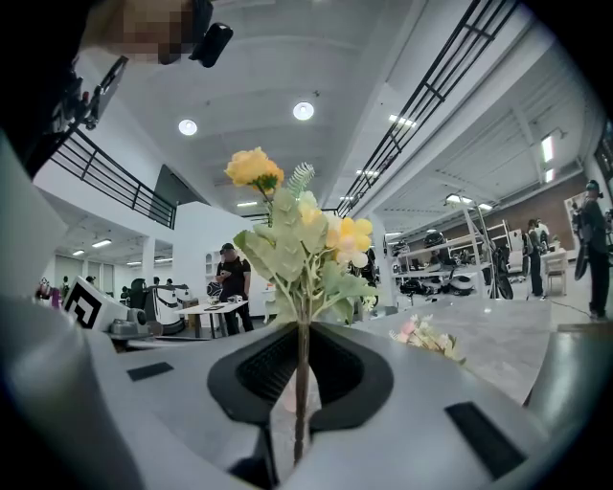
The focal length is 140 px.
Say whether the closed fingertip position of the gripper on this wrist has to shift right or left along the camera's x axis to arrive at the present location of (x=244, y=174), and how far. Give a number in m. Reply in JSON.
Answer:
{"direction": "left", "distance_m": 0.046}

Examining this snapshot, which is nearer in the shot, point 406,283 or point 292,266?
point 292,266

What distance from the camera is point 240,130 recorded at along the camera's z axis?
10.834 ft

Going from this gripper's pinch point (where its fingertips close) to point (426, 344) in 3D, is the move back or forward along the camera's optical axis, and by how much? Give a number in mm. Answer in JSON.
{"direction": "forward", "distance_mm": 148}

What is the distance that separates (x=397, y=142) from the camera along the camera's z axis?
2153mm

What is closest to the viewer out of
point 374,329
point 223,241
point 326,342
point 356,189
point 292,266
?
point 326,342

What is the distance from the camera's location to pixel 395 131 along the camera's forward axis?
2.152 m

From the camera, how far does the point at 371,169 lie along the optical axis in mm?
3138

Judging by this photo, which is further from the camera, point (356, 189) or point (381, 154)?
point (356, 189)

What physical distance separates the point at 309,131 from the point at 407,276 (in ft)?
15.079

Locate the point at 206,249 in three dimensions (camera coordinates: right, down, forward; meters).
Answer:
(-2.622, -0.022, 3.353)

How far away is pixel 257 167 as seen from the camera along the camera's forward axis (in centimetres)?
11.0

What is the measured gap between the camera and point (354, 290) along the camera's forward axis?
11.0cm

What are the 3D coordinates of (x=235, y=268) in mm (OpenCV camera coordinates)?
(-1027, 263, 1949)

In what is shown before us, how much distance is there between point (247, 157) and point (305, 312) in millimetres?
136

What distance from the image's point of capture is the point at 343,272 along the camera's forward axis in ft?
0.364

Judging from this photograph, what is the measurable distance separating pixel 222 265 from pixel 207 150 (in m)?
4.380

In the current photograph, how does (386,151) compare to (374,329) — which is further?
(386,151)

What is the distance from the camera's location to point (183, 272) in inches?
125.53

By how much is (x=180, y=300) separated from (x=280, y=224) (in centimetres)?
414.5

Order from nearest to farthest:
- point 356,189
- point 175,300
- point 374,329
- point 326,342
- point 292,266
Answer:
point 326,342 < point 292,266 < point 374,329 < point 175,300 < point 356,189

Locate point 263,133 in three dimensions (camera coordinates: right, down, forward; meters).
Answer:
(-1.279, -3.475, 3.543)

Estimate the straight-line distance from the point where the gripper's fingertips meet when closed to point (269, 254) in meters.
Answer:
0.054

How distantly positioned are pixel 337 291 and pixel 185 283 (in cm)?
452.8

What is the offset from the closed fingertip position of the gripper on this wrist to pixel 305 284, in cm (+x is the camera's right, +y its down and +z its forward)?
(0.6, -2.7, 0.0)

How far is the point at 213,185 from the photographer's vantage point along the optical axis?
5.288 m

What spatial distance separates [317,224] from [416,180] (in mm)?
3004
